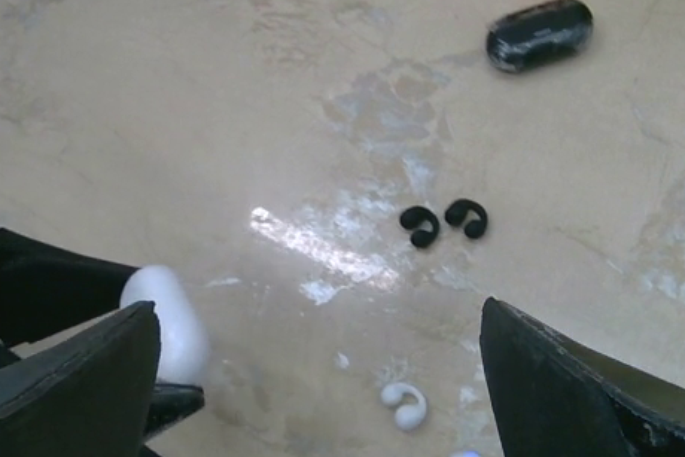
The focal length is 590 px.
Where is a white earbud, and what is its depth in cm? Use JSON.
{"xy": [408, 416], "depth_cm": 32.7}
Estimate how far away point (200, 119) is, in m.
0.45
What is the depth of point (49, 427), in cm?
8.9
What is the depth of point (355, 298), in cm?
37.2
